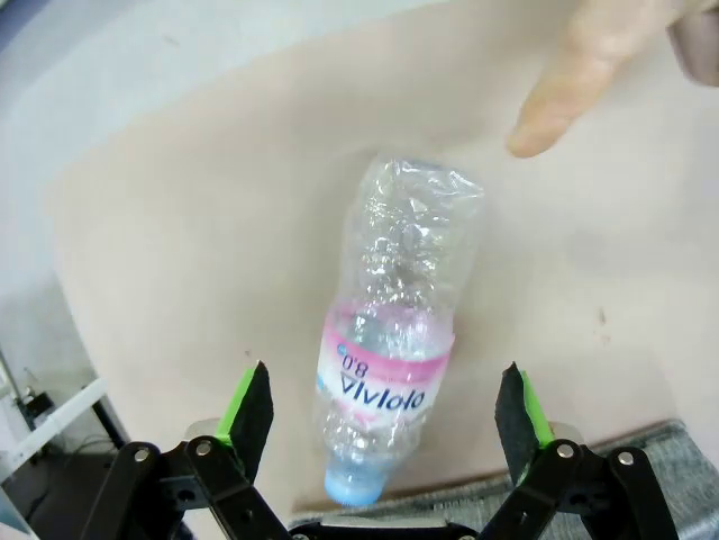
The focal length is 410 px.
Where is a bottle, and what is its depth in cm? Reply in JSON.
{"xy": [412, 218], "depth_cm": 14.4}
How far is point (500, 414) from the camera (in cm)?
13.5
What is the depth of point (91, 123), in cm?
95.5
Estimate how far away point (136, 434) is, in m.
0.249
